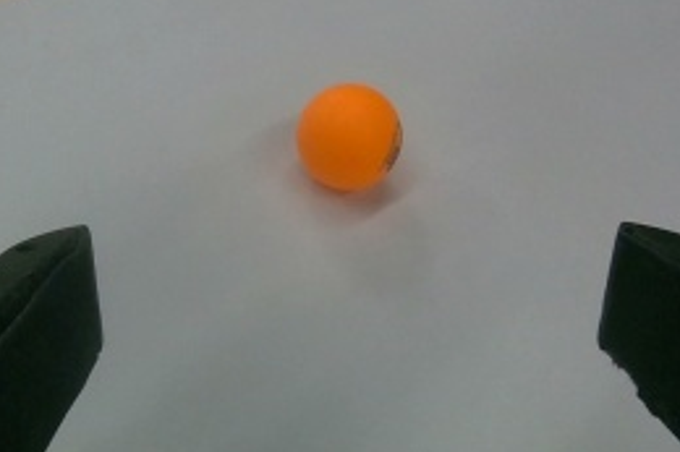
| the ball at (346, 137) width, estimated (centimetres) | 3.8 |
